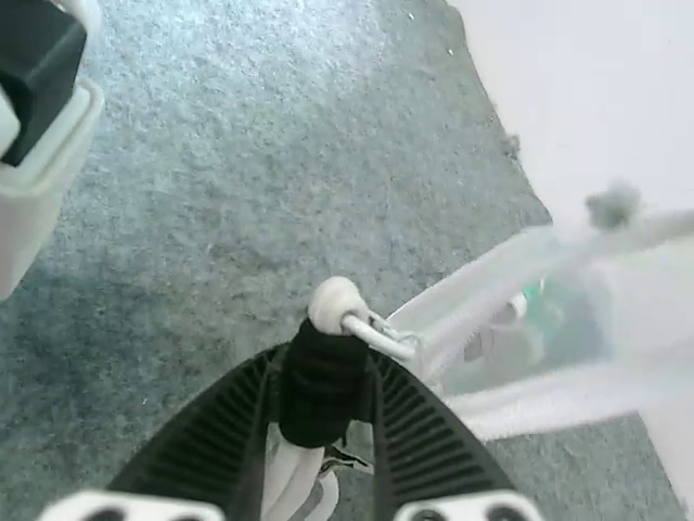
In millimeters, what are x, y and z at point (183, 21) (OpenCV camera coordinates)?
(-114, -158, 322)

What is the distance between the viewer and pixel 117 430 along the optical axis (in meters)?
0.20

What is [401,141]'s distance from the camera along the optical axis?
0.41 metres

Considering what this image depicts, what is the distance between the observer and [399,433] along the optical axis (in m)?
0.10

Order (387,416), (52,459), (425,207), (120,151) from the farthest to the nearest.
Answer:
1. (425,207)
2. (120,151)
3. (52,459)
4. (387,416)

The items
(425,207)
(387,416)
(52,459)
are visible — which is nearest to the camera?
(387,416)

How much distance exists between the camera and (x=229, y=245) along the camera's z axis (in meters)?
0.27

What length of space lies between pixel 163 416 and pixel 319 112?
9.43 inches

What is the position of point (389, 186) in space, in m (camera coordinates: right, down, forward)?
(0.025, -0.057, 0.371)

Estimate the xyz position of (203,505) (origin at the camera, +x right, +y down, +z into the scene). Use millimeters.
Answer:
(-24, 38, 77)

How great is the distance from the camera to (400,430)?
9.8cm

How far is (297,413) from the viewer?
122 mm

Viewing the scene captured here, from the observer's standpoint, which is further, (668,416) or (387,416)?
(668,416)

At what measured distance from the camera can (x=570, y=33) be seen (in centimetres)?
53.8

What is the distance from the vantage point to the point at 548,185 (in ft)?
1.76

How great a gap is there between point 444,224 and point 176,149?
8.29 inches

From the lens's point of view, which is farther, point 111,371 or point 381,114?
point 381,114

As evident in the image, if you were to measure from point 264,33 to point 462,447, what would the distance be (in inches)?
13.96

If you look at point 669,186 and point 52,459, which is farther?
point 669,186

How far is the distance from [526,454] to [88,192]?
1.001 ft

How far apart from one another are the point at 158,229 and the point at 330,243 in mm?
103

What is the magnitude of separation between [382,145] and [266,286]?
0.18 meters

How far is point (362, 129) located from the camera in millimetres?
385
